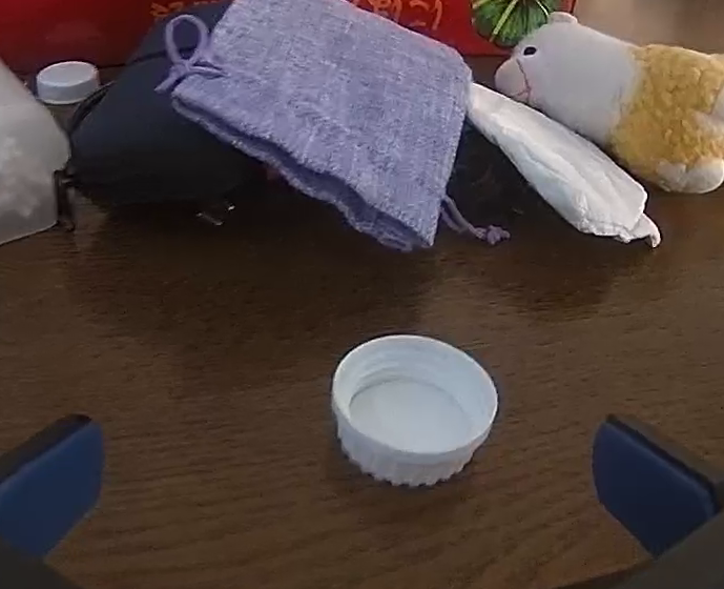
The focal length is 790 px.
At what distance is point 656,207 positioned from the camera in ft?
1.025

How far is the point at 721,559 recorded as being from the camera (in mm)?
75

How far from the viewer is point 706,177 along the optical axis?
30.6cm

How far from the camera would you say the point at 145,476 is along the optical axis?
7.33 inches

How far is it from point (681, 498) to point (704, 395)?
0.134 meters

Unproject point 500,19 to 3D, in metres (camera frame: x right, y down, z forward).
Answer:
(0.077, -0.151, 0.412)

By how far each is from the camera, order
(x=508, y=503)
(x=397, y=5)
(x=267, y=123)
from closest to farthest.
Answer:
1. (x=508, y=503)
2. (x=267, y=123)
3. (x=397, y=5)

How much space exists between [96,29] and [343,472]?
26.4cm

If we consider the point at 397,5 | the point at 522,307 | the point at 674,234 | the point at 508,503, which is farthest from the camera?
the point at 397,5

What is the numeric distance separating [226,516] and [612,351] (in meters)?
0.130

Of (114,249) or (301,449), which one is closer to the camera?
(301,449)

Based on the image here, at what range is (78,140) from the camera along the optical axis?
240 millimetres

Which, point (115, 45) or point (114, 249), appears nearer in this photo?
point (114, 249)

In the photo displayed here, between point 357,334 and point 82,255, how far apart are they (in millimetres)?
97

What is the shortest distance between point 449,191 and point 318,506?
13.8cm

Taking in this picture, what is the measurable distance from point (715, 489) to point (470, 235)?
185 millimetres

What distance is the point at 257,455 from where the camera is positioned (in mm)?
196

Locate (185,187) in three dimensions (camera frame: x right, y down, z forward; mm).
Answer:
(-56, -33, 242)

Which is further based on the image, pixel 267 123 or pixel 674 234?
pixel 674 234

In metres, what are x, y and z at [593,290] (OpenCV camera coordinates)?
(0.080, -0.001, 0.265)

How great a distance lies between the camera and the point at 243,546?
0.574 ft

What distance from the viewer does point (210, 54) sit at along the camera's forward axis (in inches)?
9.45

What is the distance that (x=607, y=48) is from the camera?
319 millimetres
